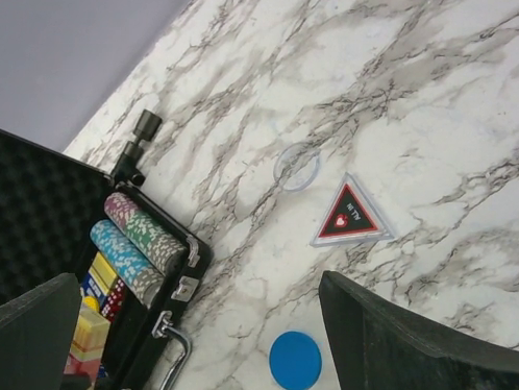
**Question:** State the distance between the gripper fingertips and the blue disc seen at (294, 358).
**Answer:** 23.6 cm

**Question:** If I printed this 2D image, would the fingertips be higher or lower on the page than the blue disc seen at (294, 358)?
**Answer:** higher

